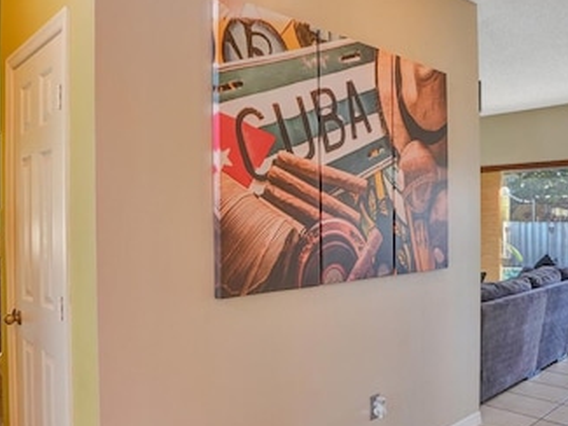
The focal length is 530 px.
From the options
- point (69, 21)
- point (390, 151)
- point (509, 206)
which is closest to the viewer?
point (69, 21)

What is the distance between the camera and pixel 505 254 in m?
7.53

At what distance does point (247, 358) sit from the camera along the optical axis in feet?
6.86

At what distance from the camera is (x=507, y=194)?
756 cm

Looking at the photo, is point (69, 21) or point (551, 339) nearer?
point (69, 21)

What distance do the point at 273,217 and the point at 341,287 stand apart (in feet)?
1.90

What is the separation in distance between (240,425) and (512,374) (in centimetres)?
297

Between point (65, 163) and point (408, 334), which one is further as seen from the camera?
point (408, 334)

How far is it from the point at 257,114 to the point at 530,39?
10.4 ft

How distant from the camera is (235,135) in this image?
2.01 metres

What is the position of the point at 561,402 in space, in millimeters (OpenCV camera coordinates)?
(1960, 1364, 4059)

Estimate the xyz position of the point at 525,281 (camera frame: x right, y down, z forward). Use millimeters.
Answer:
(1908, 561, 4539)

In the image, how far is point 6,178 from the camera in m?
2.29

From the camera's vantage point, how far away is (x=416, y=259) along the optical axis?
293cm

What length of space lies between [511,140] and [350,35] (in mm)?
5413

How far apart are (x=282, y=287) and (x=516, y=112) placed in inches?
240

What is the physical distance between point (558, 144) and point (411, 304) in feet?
16.2

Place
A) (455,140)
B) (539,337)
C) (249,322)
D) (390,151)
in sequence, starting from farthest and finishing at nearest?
(539,337), (455,140), (390,151), (249,322)

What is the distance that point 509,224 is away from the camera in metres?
7.52

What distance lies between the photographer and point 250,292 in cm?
206

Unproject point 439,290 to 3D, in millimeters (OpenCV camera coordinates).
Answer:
(873, 450, 3170)

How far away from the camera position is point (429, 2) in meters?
3.14
